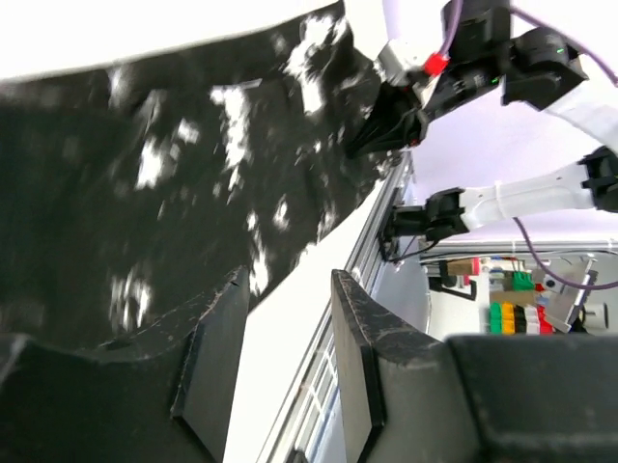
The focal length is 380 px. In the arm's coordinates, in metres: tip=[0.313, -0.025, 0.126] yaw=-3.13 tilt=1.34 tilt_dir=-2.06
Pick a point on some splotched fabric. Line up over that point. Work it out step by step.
Splotched fabric: pixel (161, 173)
Spot straight below the gripper: (126, 278)
Error right in the image ≈ 0.020 m
Error up in the image ≈ 0.061 m
Image right, in the arm's axes = (cos(yaw), sin(yaw)) = (cos(-3.13), sin(-3.13)) = (-1.000, -0.012)
Image up, in the arm's axes = (-sin(yaw), cos(yaw)) = (0.012, -1.000)
Move = error right × image right + error up × image up = 0.020 × (-1.000, -0.012) + 0.061 × (0.012, -1.000) = (-0.019, -0.061) m
Target = tip + move = (0.313, -0.025) + (-0.019, -0.061) = (0.294, -0.086) m
Length of the move = √((-0.019)² + (-0.061)²) = 0.064 m
Lined up before moving (within 0.02 m)? 0.064 ≥ 0.02, so no
